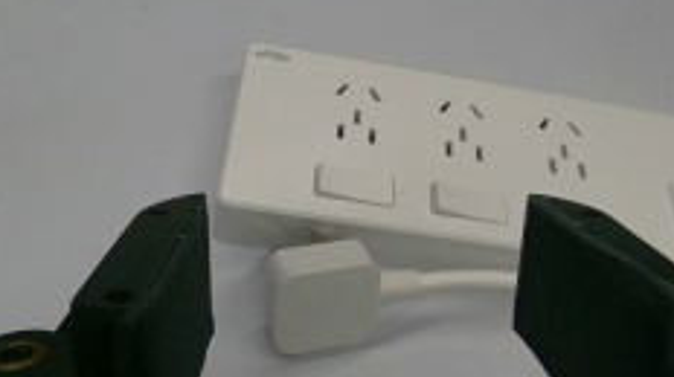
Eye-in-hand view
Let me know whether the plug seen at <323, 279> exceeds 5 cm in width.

no

